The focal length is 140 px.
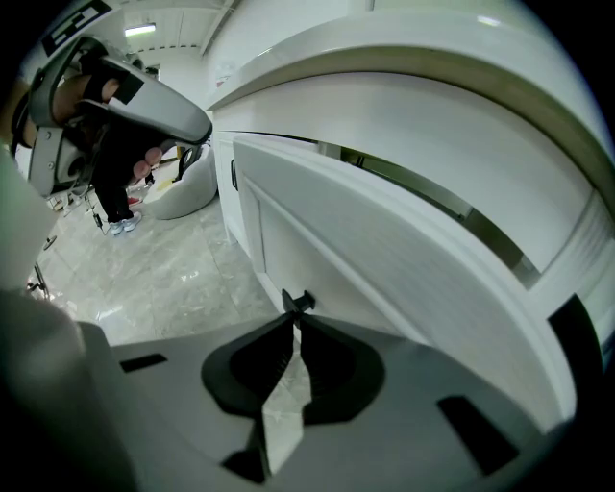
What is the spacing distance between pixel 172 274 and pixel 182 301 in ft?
0.70

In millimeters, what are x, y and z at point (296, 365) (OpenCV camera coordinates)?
(-25, 461, 464)

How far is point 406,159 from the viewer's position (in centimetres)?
9.8

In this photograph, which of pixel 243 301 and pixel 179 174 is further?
pixel 179 174

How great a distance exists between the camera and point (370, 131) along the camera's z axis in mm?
111

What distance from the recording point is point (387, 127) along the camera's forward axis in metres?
0.10

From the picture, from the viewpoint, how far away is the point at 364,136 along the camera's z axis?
0.387ft

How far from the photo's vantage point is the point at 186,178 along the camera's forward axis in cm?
92.4

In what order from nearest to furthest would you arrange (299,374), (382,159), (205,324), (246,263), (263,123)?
1. (382,159)
2. (263,123)
3. (299,374)
4. (205,324)
5. (246,263)

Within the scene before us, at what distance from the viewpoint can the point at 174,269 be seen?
2.285 ft

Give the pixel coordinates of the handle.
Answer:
(299, 302)

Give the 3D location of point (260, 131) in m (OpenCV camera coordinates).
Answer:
(-0.087, -0.236, 0.246)

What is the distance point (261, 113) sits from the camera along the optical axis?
0.22m

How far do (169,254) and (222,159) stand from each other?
0.75 m

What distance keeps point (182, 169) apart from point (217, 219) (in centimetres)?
57.7

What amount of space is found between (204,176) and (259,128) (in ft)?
3.76

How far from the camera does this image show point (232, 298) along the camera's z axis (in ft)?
2.10

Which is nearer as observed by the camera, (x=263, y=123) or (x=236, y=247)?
(x=263, y=123)
